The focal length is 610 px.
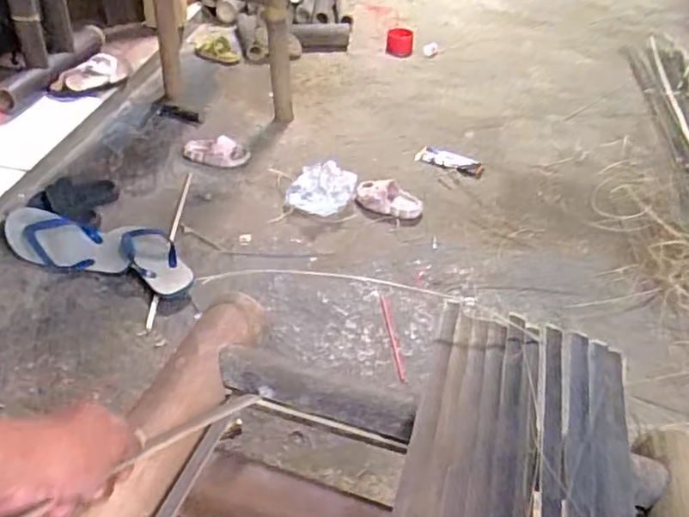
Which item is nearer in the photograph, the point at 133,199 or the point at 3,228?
the point at 3,228

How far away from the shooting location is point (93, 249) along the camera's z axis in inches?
51.04

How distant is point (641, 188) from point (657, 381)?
617 millimetres

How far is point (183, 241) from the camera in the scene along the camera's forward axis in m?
1.416

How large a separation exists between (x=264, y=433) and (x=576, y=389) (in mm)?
550

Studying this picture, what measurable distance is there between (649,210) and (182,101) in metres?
1.347

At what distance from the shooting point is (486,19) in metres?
2.424

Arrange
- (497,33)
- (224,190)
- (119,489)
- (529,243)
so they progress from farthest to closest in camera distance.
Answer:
(497,33), (224,190), (529,243), (119,489)

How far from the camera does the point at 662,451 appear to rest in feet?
2.004

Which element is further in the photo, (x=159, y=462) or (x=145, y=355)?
(x=145, y=355)

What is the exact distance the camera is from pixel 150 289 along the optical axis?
4.141ft

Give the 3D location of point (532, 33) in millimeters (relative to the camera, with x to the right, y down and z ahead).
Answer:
(723, -868, 2357)

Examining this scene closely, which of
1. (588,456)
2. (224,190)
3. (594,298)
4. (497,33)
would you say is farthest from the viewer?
(497,33)

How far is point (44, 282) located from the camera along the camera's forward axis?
1285 mm

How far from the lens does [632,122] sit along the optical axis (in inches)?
71.69

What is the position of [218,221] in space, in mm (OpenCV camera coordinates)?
(-303, -90, 1474)

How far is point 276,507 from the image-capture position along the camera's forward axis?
615mm

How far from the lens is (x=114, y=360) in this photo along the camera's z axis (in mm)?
1133

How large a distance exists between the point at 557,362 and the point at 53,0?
1.831m

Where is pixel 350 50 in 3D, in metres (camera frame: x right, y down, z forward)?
(0.020, -0.752, 2.208)

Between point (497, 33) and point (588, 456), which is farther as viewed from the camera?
point (497, 33)

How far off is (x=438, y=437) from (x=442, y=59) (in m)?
1.780

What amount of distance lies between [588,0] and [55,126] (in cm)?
212.5
